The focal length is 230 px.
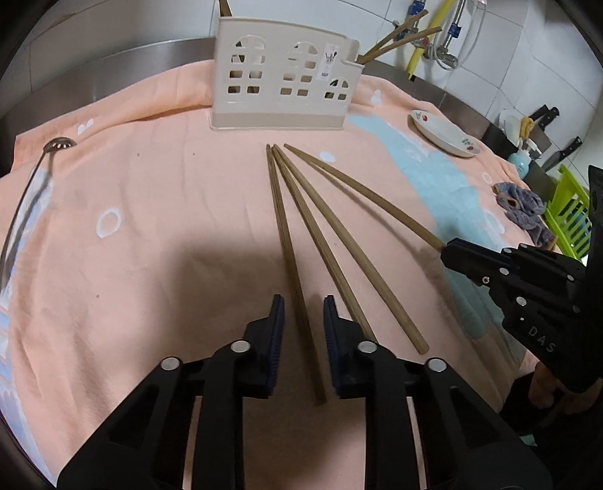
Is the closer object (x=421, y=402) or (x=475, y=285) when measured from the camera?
(x=421, y=402)

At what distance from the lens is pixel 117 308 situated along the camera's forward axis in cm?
10.1

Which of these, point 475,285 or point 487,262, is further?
point 475,285

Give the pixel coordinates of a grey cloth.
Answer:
(524, 207)

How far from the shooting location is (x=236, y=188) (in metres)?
0.182

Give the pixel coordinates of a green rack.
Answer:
(569, 222)

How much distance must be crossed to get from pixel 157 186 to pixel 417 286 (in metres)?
0.226

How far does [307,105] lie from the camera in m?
0.256

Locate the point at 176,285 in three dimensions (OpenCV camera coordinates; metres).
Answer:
(-0.075, 0.024, 0.121)

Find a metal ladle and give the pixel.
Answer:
(60, 144)

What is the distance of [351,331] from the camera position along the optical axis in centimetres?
9.0

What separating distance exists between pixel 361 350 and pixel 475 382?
135 mm

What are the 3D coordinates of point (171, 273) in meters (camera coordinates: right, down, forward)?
(-0.081, 0.018, 0.125)

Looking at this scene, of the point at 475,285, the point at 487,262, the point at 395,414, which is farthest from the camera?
the point at 475,285

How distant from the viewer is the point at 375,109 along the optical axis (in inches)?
16.72

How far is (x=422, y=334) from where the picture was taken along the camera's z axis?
136 millimetres

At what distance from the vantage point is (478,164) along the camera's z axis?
38.2cm

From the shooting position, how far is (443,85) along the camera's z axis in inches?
18.85

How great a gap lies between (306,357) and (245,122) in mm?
256

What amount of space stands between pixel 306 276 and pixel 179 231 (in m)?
0.092
